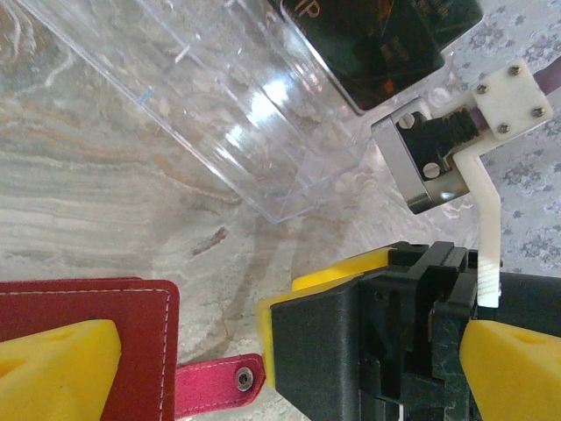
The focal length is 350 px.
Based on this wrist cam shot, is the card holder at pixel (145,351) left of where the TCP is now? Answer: yep
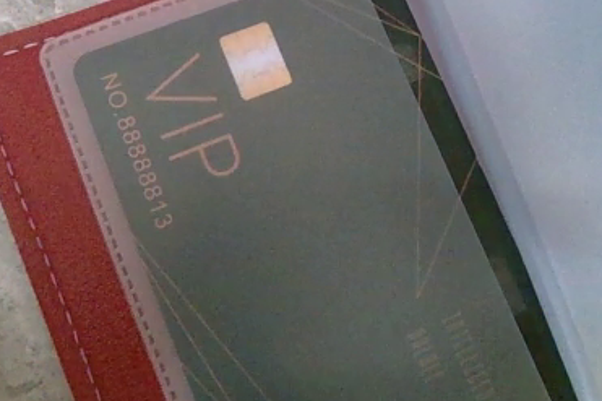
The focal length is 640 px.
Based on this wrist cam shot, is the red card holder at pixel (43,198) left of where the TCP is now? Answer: yep
